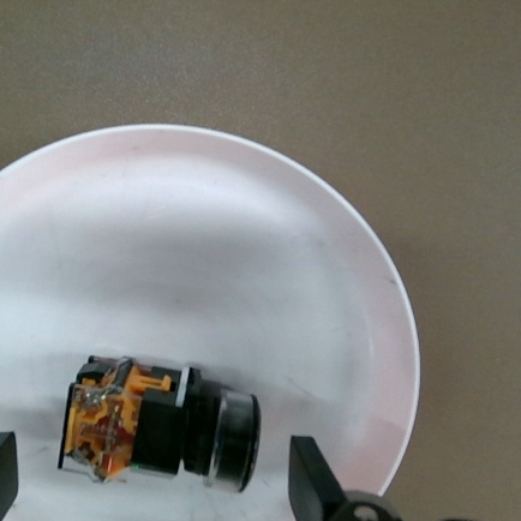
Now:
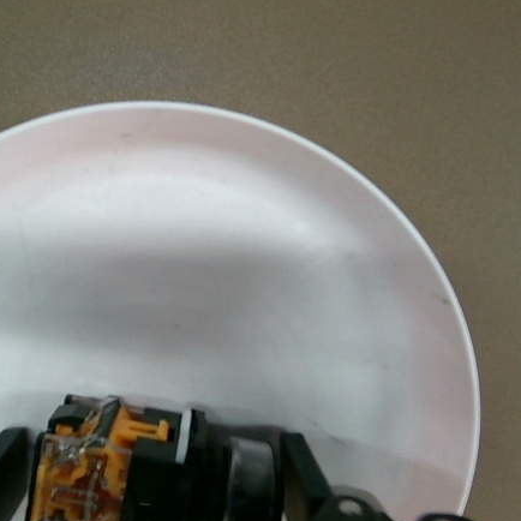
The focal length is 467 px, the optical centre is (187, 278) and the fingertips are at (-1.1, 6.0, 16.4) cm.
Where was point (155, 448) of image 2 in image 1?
[159, 396]
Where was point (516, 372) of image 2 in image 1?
[458, 340]
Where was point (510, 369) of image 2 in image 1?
[453, 337]
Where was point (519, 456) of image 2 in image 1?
[458, 412]
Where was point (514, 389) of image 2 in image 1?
[456, 354]
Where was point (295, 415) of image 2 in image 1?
[275, 373]
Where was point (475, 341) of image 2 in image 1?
[422, 313]
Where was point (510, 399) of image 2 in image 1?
[453, 363]
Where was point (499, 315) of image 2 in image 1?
[445, 292]
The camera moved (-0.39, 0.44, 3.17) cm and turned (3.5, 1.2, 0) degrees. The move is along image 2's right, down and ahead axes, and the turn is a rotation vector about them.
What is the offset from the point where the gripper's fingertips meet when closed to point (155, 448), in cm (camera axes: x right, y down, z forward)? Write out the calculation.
Same point in image 1: (159, 396)
Lens distortion: small
Without the rotation = (159, 396) rotated by (-3.5, -1.2, 0) degrees = (149, 427)
Shift in y = 427 - 448 = -21 px
Pixels from centre = 427 - 278 = 149 px
Depth = (focal length * move down - pixels from centre * move ahead) / shift = (467 * 0.44 - 149 * 3.17) / (-21) = (205.48 - 472.33) / (-21) = -266.85 / (-21) = 12.7 cm
Right of the camera = (x - centre x) * depth / focal length = (155 - 187) * 12.7 / 467 = -0.9 cm
Down from the camera = (y - centre y) * depth / focal length = (448 - 278) * 12.7 / 467 = 4.6 cm
Offset = (right, down, depth) - fingertips = (-0.9, 4.6, 12.7) - (-1.1, 6.0, 16.4) = (0.2, -1.4, -3.7) cm
Between the fingers? maybe
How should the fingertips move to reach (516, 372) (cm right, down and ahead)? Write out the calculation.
Same point in image 1: (458, 340)
Lens distortion: small
Without the rotation = (458, 340) rotated by (-3.5, -1.2, 0) degrees = (448, 368)
Shift in x = 448 - 516 = -68 px
Pixels from centre = 448 - 187 = 261 px
Depth = (focal length * move right - pixels from centre * move ahead) / shift = (467 * (-0.39) - 261 * 3.17) / (-68) = (-182.13 - 827.37) / (-68) = -1009.5 / (-68) = 14.8 cm
Right of the camera ~ 10.6 cm
Down from the camera ~ 3.1 cm
Offset = (right, down, depth) - fingertips = (10.6, 3.1, 14.8) - (-1.1, 6.0, 16.4) = (11.7, -2.9, -1.6) cm
Between the fingers? no
